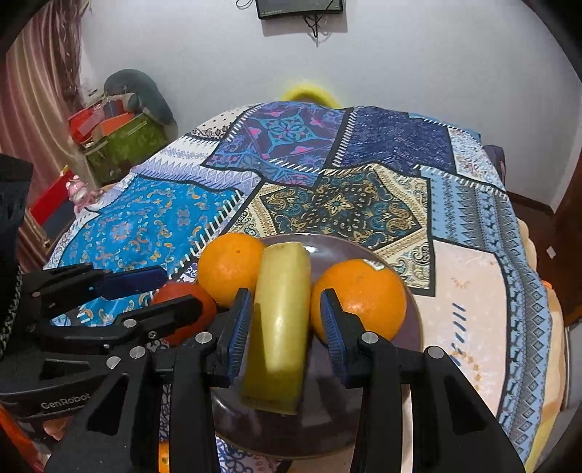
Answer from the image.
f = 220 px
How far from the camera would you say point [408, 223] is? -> The camera is 22.6 cm from point [408, 223].
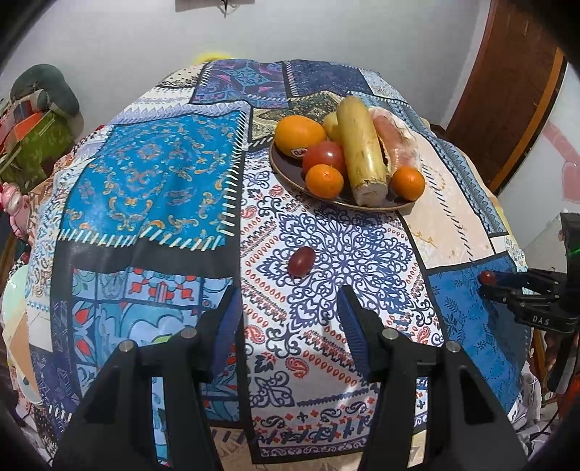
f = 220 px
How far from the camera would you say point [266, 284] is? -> The camera is 17.2 cm from point [266, 284].
